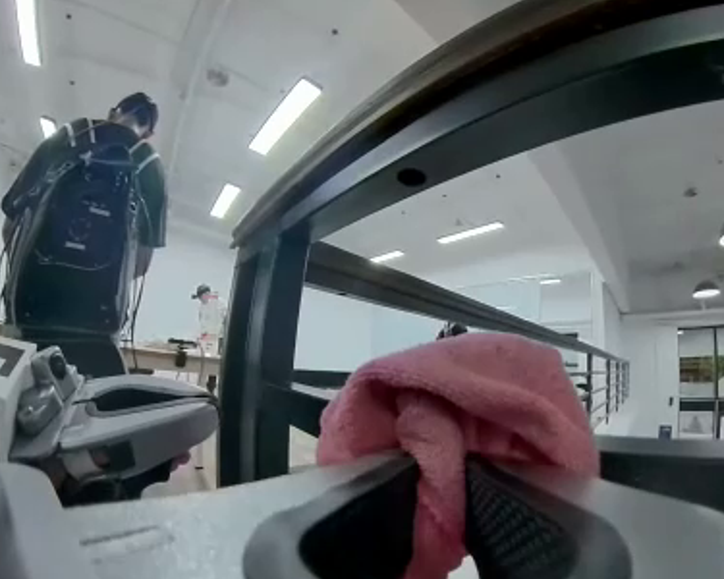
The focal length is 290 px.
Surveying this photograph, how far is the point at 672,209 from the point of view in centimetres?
210.7

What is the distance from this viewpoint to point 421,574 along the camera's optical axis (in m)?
0.08

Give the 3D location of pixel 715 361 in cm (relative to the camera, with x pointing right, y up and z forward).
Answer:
(678.8, -139.5, 291.1)

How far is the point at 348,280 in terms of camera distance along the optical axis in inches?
22.04

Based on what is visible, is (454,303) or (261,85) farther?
(261,85)

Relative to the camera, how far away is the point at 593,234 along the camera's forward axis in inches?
83.08

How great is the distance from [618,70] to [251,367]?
37.4cm

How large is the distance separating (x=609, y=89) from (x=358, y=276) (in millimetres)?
495

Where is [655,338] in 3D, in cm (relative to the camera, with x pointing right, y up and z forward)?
(591.3, -97.8, 395.2)

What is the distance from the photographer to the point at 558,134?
0.13 m

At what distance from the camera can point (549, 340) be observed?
1.18m

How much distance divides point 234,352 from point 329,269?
8.22 inches

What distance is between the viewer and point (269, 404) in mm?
287

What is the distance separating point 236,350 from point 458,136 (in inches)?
15.81

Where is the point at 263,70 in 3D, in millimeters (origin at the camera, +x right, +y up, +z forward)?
(-1100, 2175, 2648)

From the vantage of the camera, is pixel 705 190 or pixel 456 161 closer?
pixel 456 161

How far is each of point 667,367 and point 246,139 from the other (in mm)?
8305

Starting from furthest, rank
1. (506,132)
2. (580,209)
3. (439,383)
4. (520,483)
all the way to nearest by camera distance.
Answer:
(580,209) → (506,132) → (439,383) → (520,483)

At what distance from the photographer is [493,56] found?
121 millimetres

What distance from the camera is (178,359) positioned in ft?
3.69

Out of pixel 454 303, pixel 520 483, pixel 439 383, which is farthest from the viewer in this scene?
pixel 454 303

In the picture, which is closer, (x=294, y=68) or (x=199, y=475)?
(x=199, y=475)

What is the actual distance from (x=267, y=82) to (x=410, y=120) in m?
3.49
